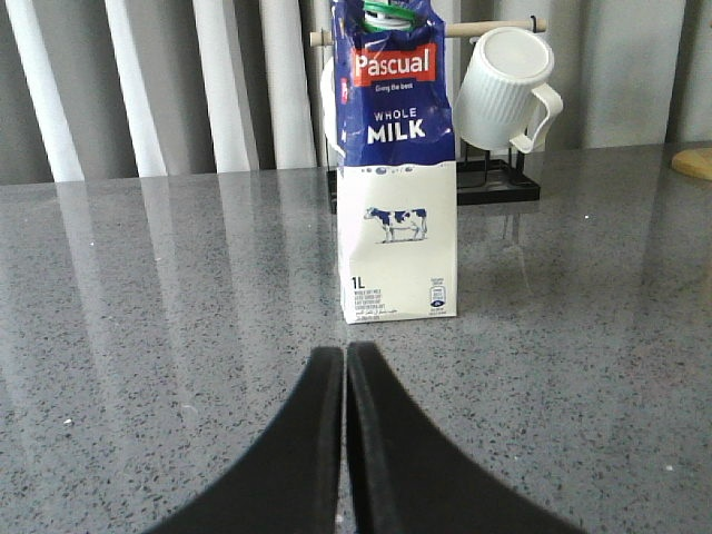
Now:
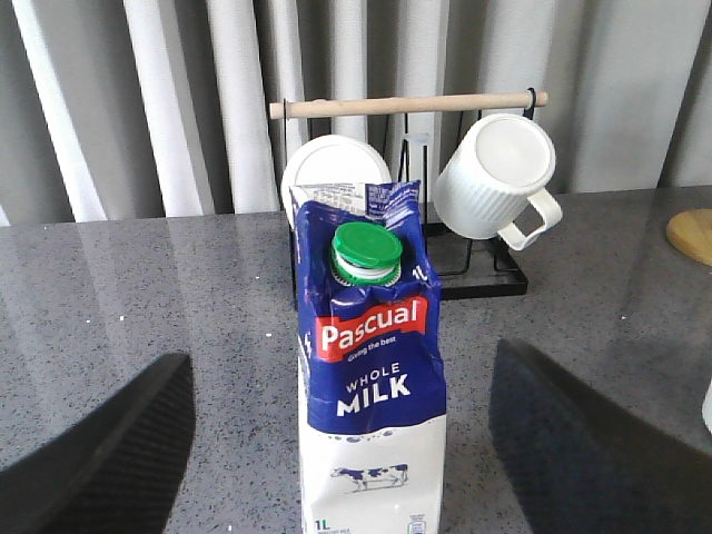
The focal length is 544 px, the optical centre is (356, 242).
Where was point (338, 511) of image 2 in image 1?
[371, 266]
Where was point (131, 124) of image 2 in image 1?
[191, 89]
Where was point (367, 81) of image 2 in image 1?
hidden
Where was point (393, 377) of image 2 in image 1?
[411, 120]
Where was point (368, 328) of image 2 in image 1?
[391, 69]
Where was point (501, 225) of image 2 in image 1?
[512, 131]
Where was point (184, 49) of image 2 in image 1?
[237, 18]
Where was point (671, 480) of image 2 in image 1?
on the gripper
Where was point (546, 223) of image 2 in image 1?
[549, 113]
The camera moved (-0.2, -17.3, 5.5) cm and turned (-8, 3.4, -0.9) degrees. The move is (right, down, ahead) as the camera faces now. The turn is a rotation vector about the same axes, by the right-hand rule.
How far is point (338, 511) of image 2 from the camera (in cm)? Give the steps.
Match in image 1: (371, 266)
Lens distortion: small
With the camera's turn undone = (371, 266) rotated by (8, -3.4, 0.9) degrees = (339, 190)
Parallax in y = 190 - 511 = -321 px
Pixels from centre = 190 - 242 = -52 px
Depth = (focal length × move down - pixels from centre × move ahead) / parallax = (544 × (-17.3) - (-52) × 5.5) / (-321) = (-9411.2 - (-286)) / (-321) = -9125.2 / (-321) = 28.4 cm
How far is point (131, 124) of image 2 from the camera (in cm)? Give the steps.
Match in image 1: (191, 89)
Lens distortion: small
With the camera's turn undone = (191, 89) rotated by (8, -3.4, 0.9) degrees = (149, -4)
Parallax in y = -4 - 124 = -128 px
Pixels from centre = -4 - 242 = -246 px
Depth = (focal length × move down - pixels from centre × move ahead) / parallax = (544 × (-17.3) - (-246) × 5.5) / (-128) = (-9411.2 - (-1353)) / (-128) = -8058.2 / (-128) = 63.0 cm
